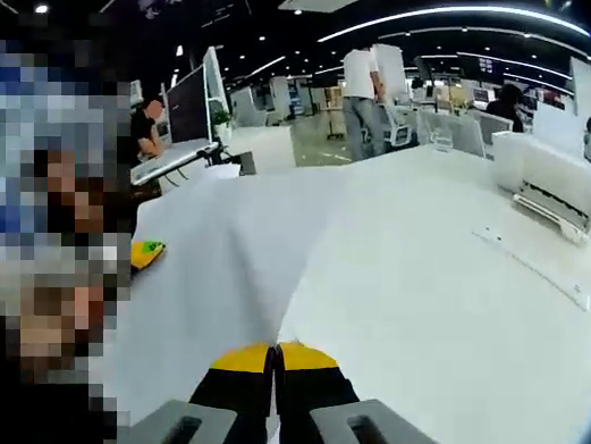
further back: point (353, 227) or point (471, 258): point (353, 227)
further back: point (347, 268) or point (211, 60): point (211, 60)
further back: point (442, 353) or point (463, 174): point (463, 174)
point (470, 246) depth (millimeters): 305
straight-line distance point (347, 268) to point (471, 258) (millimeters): 197
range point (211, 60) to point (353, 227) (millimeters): 3653
